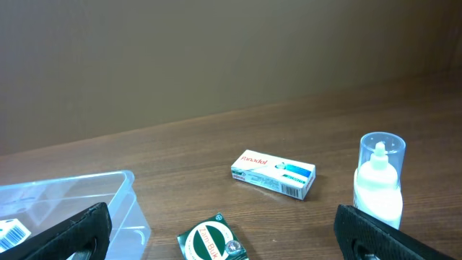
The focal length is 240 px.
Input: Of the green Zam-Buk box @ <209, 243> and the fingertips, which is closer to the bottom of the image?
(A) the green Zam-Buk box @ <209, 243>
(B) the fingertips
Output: A
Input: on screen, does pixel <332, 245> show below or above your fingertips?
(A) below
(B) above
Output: A
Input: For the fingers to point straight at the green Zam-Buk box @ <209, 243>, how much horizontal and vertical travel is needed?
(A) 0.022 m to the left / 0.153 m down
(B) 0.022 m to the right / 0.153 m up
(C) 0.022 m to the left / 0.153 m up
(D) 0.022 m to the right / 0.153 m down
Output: A
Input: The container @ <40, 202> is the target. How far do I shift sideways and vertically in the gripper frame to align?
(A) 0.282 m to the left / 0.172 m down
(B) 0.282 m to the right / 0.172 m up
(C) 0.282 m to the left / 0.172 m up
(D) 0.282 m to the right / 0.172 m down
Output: A
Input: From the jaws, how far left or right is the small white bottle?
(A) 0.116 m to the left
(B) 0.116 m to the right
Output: B
